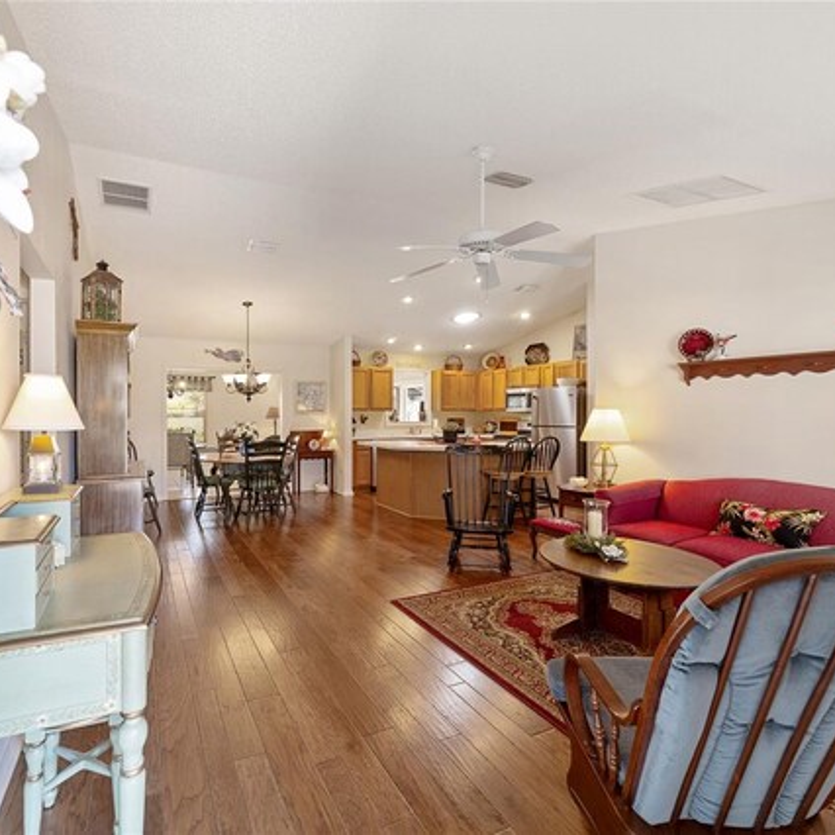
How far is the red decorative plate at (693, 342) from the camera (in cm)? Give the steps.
Edges: (676, 344), (715, 344)
Actual size ≈ 32.1 cm
Size in pixels = 715 − 676 = 39 px
Focal length ≈ 480 px
Distance = focal length × actual size ÷ size in pixels = 480 × 32.1 ÷ 39 = 395.1 cm
